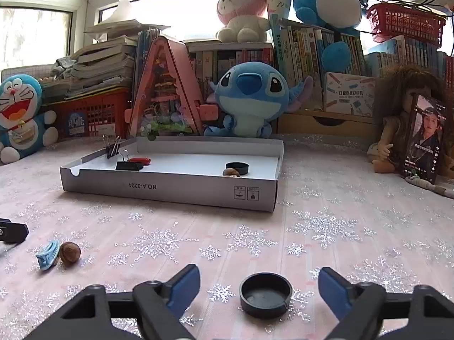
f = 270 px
If someone looks at a mirrored copy of this photo, which side, left or right, should they search for the binder clip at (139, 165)? Answer in JSON.
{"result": "right"}
Suppose the image is mirrored across its horizontal midline. Is the binder clip then right or left of centre? Answer in JSON.
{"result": "left"}
From the camera's view, is it untrue that the brown nut at (70, 252) is not to the right of the black cap at (265, 294)? Answer in JSON.
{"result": "no"}
Would it be a mistake to say the brown nut at (70, 252) is farther from the camera than the binder clip? Answer in JSON.
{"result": "yes"}
Rejecting the object shown higher in the frame, which of the brown nut at (70, 252) or the binder clip would be chosen? Answer in JSON.
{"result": "the brown nut"}
Which direction, right or left as seen in the image, should the black cap at (265, 294) be nudged to get it farther from the brown nut at (70, 252)? Answer in JSON.
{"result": "right"}
